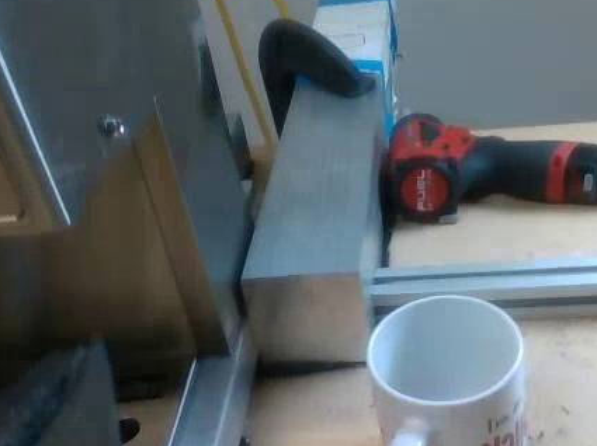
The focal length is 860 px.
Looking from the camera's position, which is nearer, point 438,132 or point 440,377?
point 440,377

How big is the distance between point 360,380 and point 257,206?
0.17 meters

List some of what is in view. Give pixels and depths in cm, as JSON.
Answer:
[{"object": "grey block", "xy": [320, 204], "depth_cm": 60.1}, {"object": "black clamp", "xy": [306, 56], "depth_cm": 77.5}, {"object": "rail", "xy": [552, 276], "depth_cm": 56.6}, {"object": "white mug", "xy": [447, 421], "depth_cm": 41.0}]

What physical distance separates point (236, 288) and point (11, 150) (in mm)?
240

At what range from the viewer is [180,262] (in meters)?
0.50

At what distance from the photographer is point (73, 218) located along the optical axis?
1.149 feet

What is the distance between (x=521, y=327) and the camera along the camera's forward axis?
571mm

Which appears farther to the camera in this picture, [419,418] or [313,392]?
[313,392]

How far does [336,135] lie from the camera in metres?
0.68

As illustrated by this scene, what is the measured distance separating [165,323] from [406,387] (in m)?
0.15

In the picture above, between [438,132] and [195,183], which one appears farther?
[438,132]

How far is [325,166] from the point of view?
25.44 inches

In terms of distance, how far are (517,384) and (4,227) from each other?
0.814 feet

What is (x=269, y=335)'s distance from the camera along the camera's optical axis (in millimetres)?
564

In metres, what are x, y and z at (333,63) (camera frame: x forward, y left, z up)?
(0.757, -0.031, 0.141)

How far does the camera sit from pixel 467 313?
46.7 centimetres

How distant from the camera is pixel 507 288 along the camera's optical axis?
564 millimetres

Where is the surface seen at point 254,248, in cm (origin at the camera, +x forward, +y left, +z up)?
(57.0, 2.9, -1.7)
